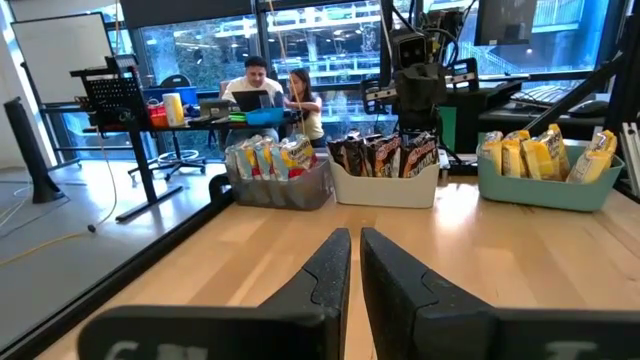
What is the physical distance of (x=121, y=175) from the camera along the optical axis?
360.8cm

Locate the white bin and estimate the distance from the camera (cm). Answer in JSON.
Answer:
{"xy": [385, 190], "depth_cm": 58.1}

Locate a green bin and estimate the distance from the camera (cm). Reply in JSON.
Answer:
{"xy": [544, 192], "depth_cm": 52.3}

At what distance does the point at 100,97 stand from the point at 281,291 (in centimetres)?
259.2

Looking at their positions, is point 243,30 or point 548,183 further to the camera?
point 243,30

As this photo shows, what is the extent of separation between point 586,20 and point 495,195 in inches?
133.05

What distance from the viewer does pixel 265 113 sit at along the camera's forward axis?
81.23 inches

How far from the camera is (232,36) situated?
3.305 metres

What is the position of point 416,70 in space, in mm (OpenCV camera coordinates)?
(146, -176, 503)

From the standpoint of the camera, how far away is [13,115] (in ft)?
9.680

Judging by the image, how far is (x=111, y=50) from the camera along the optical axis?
3.144 m

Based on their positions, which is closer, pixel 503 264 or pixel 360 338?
pixel 360 338

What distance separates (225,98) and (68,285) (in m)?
1.525

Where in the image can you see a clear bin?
[285,192]

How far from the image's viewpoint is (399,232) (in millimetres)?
498

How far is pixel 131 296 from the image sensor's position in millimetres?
392

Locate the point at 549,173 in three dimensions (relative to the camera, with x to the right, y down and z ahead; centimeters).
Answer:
(39.3, -1.7, 55.6)

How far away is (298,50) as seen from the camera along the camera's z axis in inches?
125.98

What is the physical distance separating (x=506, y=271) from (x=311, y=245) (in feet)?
0.842

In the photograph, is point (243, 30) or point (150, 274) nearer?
point (150, 274)
